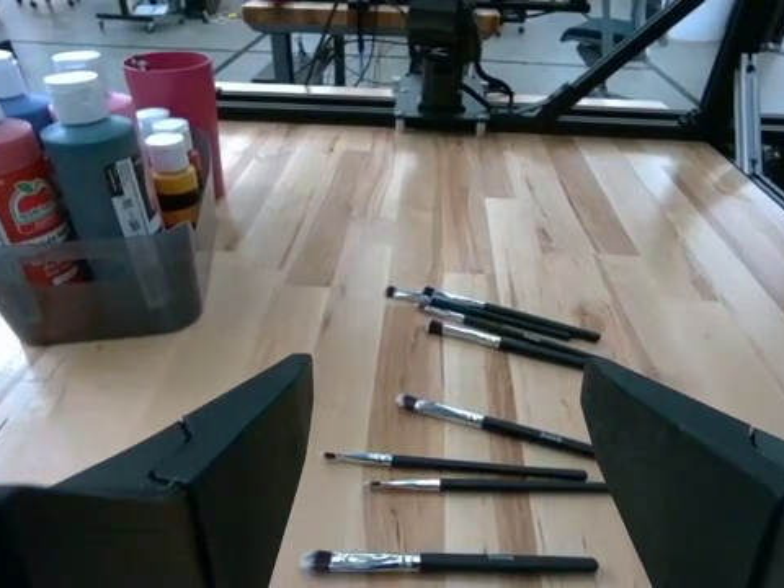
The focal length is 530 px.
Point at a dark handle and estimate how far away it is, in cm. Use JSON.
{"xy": [436, 562], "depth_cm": 24.3}
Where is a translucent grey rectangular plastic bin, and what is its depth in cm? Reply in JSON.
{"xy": [139, 296], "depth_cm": 34.6}
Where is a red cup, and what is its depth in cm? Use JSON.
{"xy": [167, 74], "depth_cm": 44.4}
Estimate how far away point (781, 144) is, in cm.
70.5
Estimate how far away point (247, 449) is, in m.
0.07
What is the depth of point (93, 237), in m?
0.32
